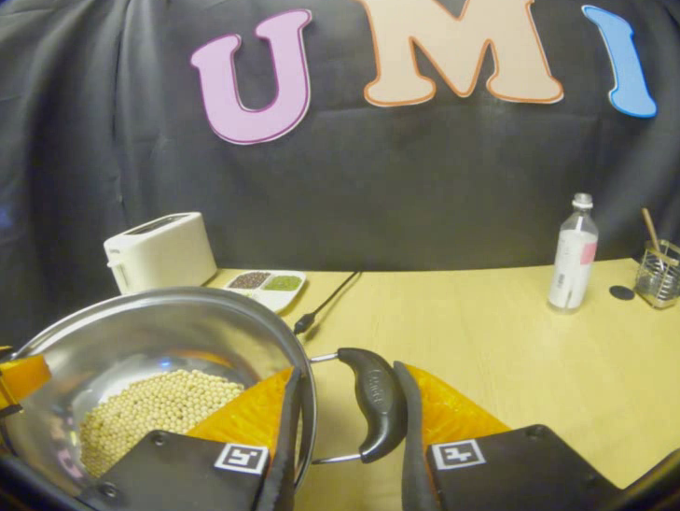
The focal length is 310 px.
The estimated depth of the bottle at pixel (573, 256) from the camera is 33.1 cm.
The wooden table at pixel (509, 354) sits 32.1 cm from the camera.
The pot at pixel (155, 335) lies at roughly 22.8 cm from the camera.
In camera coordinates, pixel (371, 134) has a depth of 48.0 cm.
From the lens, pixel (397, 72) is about 40.8 cm away.
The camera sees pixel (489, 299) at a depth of 45.3 cm.
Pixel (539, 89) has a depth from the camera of 35.1 cm.
